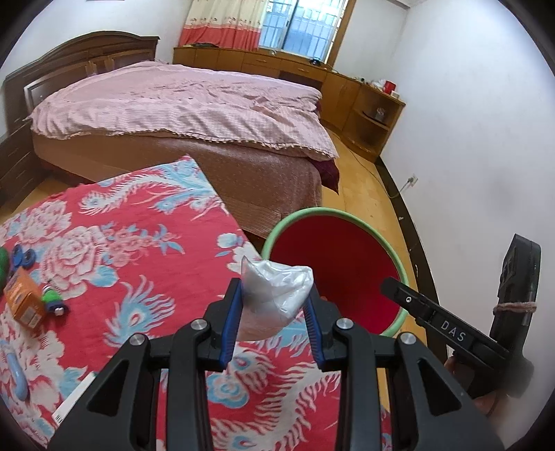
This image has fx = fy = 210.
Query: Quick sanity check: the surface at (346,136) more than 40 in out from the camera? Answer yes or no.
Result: yes
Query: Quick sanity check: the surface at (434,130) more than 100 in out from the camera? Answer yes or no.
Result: no
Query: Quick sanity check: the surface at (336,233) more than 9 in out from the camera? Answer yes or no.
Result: yes
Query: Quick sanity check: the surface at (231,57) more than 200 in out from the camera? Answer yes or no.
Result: no
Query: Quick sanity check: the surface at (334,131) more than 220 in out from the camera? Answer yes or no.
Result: no
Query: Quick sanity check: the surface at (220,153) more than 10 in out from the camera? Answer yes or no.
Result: yes
